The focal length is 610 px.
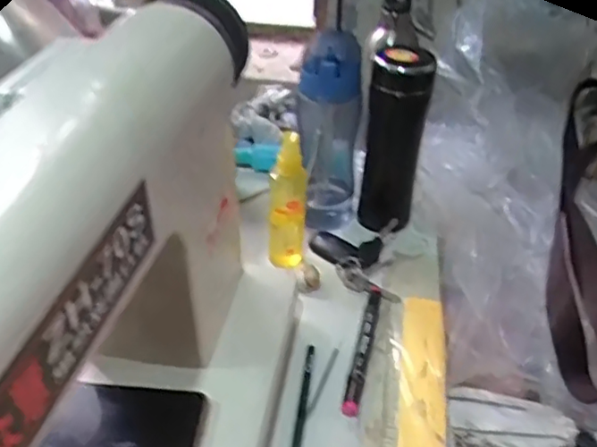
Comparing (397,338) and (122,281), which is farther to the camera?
(397,338)

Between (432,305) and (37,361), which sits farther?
(432,305)

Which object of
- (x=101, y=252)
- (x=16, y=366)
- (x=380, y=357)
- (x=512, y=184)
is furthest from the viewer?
(x=512, y=184)

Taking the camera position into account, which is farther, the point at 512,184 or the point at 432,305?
the point at 512,184

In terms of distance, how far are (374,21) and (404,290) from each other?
0.348 metres

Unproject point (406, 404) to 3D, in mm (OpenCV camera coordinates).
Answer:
(93, 157, 531)

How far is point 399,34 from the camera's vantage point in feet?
2.554

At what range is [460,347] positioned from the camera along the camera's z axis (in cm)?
60.4

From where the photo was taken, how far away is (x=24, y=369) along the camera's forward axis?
0.780ft

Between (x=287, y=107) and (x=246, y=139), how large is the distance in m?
0.071

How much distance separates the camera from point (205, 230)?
1.496 feet

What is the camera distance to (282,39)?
3.300 ft

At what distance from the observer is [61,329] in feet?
0.853

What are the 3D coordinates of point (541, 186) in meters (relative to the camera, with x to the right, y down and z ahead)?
(0.289, -0.044, 0.731)

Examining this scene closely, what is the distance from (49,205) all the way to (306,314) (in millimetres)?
368

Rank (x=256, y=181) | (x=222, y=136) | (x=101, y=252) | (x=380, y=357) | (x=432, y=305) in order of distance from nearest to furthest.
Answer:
(x=101, y=252)
(x=222, y=136)
(x=380, y=357)
(x=432, y=305)
(x=256, y=181)

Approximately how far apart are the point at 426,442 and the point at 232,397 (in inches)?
6.53

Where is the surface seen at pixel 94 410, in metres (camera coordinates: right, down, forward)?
(-0.148, 0.136, 0.445)

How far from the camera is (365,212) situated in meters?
0.735

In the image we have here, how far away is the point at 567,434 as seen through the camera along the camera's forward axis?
580 millimetres

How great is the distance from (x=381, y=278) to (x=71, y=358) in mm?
438

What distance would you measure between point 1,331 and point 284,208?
423 mm

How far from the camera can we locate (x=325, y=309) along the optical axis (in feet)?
2.053
